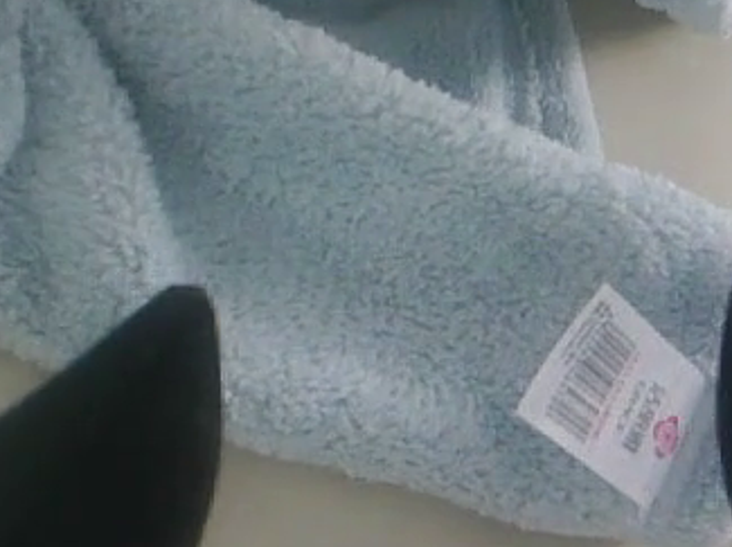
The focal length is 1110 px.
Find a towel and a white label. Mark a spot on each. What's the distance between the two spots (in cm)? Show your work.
Towel: pixel (203, 57), depth ≈ 21.5 cm
White label: pixel (616, 395), depth ≈ 22.0 cm
Gap in the image plane ≈ 10.5 cm
Depth gap = 22.0 - 21.5 = 0.5 cm
Straight-line distance = sqrt(gap in the image plane^2 + depth gap^2) = sqrt(10.5^2 + 0.5^2) = 10.5 cm
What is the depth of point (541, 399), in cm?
21.1
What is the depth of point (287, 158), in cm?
22.3
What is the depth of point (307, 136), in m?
0.221
